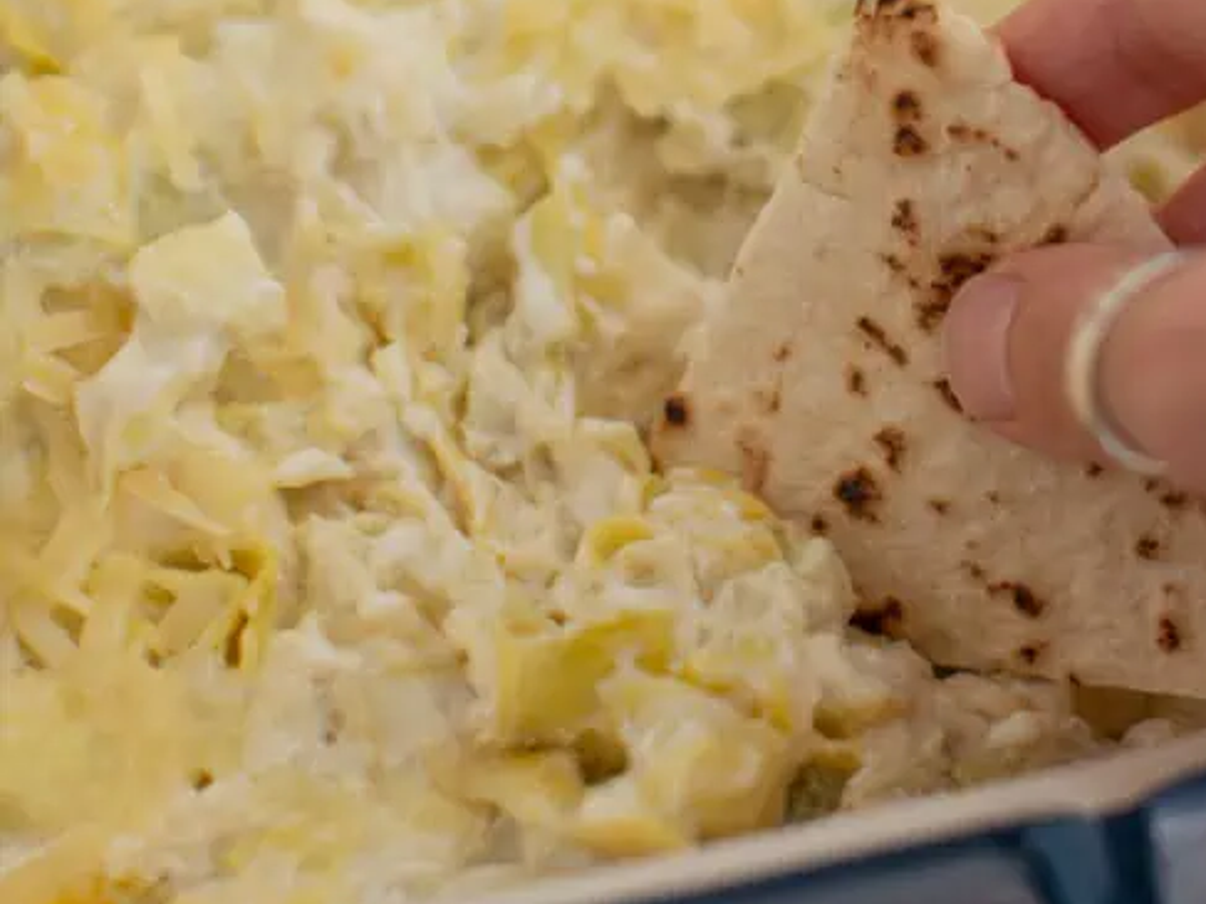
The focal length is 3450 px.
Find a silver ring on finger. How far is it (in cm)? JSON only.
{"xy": [1093, 365], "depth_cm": 34.1}
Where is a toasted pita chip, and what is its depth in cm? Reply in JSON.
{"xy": [887, 397], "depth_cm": 39.3}
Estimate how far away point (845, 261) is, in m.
0.389
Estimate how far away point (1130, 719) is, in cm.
40.2
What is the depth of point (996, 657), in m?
0.401
